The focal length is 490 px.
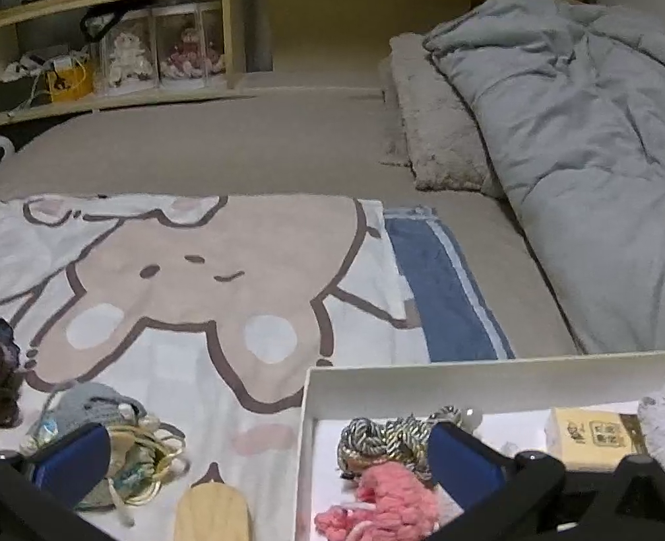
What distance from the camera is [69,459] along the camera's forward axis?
0.299 ft

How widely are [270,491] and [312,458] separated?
0.119 feet

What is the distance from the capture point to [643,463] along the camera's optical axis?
7.6 centimetres

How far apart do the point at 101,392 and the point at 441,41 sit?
0.734m

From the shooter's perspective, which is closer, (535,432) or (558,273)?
(535,432)

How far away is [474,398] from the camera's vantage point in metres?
0.338

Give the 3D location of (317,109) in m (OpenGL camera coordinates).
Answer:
(-0.026, 0.340, -0.997)

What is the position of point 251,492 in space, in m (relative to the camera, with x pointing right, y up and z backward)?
(-0.050, -0.142, -0.290)

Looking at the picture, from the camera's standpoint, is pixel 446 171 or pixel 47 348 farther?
pixel 446 171

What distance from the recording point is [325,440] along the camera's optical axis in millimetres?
325

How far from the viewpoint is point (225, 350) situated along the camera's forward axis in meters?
0.400

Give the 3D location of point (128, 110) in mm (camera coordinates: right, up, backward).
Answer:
(-466, 383, -1035)

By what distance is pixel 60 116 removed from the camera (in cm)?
109.7

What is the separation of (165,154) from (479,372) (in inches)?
26.50

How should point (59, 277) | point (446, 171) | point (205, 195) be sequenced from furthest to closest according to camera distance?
point (446, 171) > point (205, 195) > point (59, 277)

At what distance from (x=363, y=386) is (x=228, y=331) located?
0.478 feet

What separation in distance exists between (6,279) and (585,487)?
0.577 m

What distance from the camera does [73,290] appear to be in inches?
18.06

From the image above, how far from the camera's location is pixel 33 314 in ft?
1.386

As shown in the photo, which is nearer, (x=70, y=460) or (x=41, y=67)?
(x=70, y=460)

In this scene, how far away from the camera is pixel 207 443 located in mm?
322

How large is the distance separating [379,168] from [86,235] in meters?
0.482

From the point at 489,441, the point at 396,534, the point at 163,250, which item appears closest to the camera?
the point at 396,534
